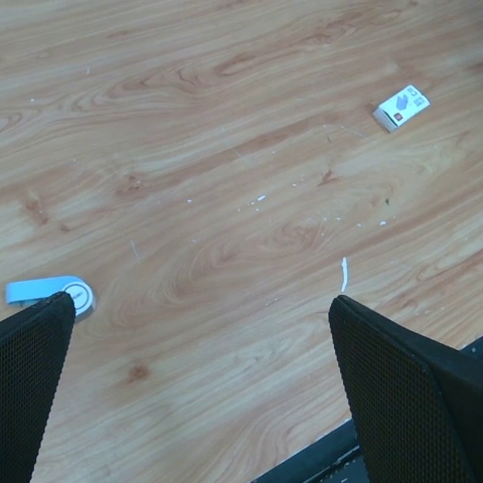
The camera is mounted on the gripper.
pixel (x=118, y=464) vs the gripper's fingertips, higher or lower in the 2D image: lower
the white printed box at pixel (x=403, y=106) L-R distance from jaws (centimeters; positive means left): -21.0
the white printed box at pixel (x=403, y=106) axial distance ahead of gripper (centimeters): 33.5
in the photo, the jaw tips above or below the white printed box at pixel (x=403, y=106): below
